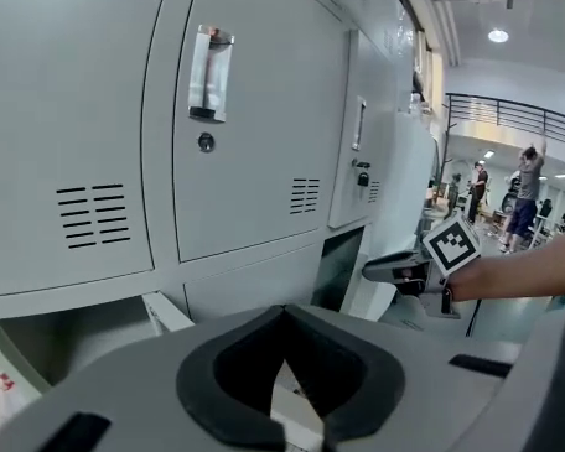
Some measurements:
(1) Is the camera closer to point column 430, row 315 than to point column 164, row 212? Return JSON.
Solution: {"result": false}
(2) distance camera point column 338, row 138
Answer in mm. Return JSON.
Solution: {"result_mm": 333}
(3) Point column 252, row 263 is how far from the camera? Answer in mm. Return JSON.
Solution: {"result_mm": 291}
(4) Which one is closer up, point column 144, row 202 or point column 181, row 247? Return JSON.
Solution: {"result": "point column 144, row 202"}
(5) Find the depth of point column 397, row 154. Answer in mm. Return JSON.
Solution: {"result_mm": 526}
